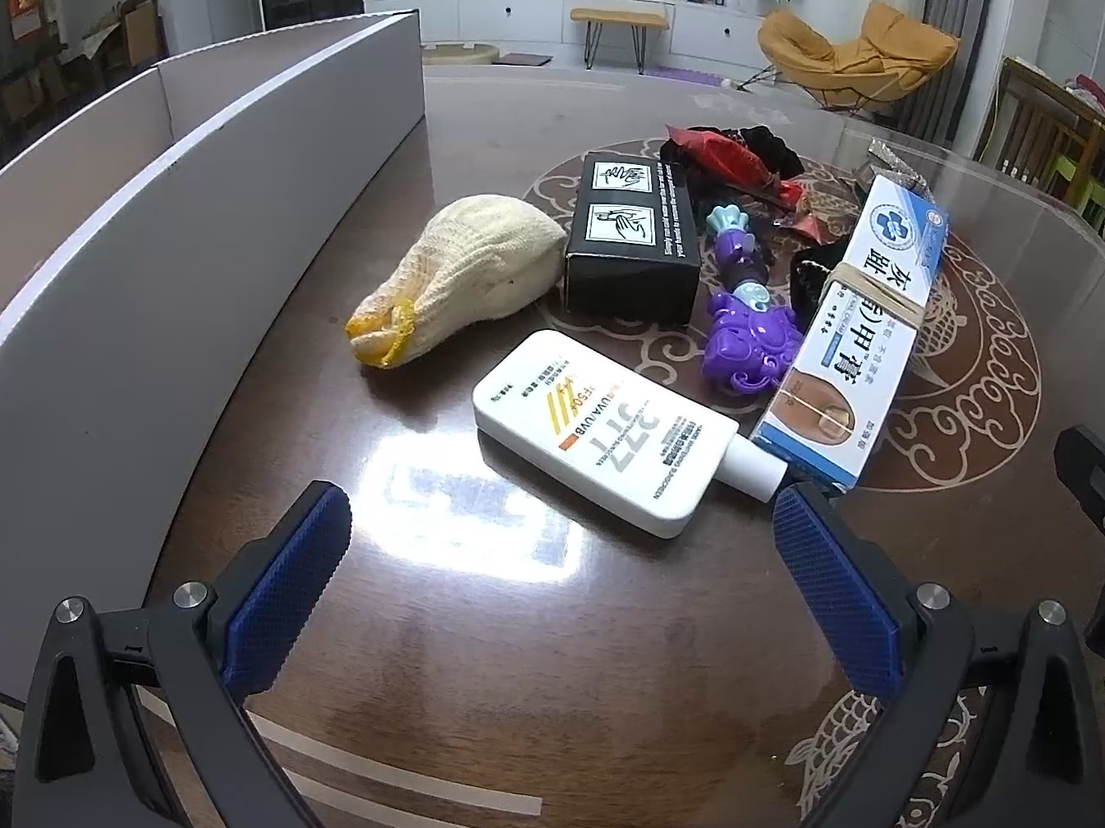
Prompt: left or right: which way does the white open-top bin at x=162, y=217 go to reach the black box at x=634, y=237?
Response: Right.

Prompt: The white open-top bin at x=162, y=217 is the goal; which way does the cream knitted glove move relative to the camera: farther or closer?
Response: Closer.

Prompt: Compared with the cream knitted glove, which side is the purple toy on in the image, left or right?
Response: Right.

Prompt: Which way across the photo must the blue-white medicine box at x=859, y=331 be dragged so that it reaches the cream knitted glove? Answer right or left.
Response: Left.

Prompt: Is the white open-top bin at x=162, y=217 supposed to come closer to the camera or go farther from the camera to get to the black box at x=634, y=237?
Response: Farther.

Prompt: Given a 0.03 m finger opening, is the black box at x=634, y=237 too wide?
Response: Yes.

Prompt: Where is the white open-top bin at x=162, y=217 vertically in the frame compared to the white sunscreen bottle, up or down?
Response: Up.

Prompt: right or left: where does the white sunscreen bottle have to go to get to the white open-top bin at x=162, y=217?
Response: Left.

